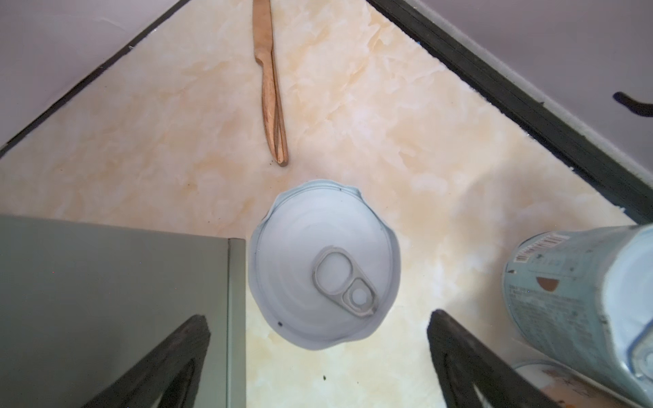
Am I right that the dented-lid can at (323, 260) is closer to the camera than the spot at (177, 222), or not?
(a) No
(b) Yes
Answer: b
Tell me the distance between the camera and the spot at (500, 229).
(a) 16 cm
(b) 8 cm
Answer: a
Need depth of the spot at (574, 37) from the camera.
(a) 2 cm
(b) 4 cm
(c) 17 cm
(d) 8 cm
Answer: c
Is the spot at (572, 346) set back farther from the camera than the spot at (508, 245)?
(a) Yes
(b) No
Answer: b
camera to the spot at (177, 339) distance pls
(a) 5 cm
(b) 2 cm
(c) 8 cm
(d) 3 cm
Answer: c
